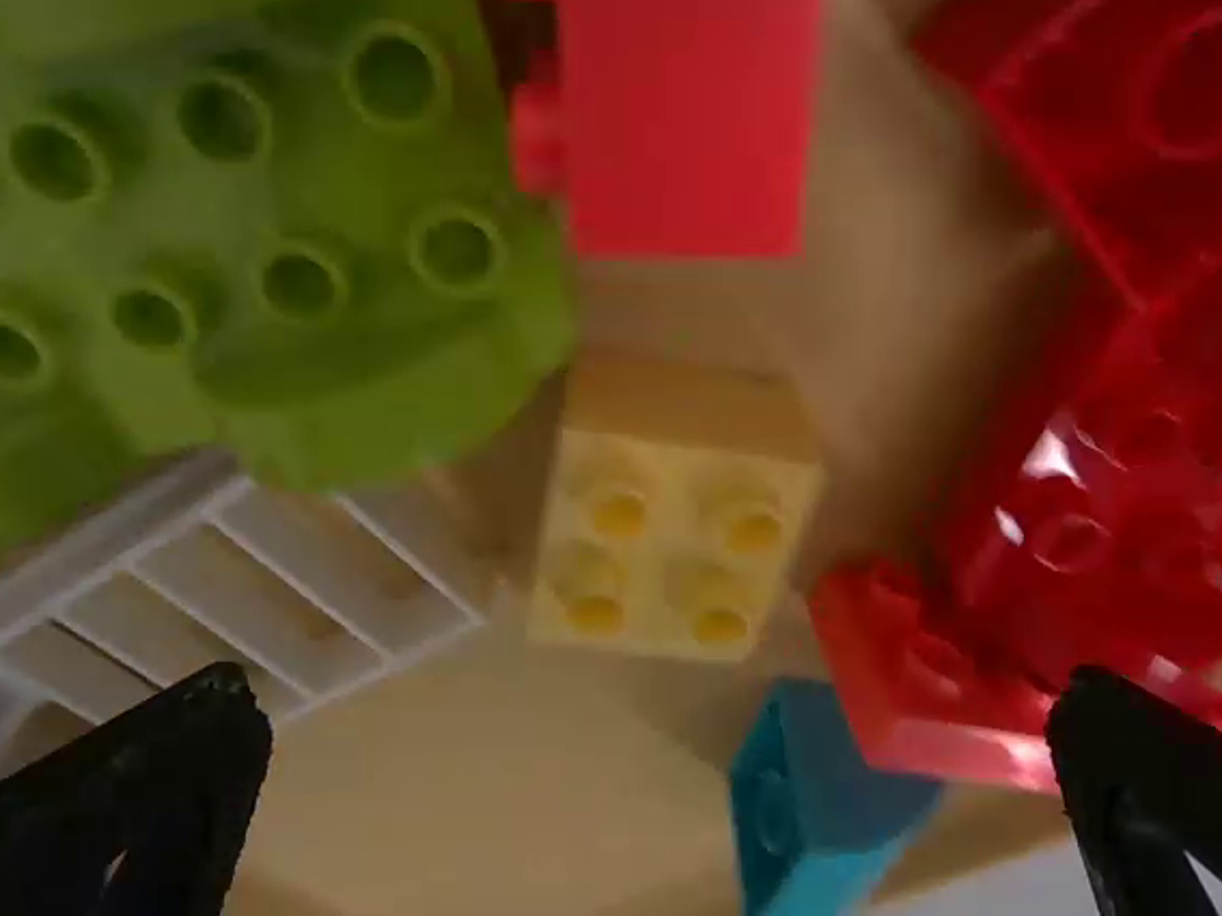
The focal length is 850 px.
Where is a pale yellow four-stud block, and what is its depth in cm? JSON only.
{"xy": [677, 505], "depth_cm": 10.4}
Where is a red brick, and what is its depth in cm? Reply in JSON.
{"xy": [686, 76], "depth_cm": 6.7}
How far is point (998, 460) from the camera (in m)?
0.113
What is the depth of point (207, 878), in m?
0.083
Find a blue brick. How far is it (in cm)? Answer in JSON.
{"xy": [811, 822], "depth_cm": 13.3}
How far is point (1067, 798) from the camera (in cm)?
9.2
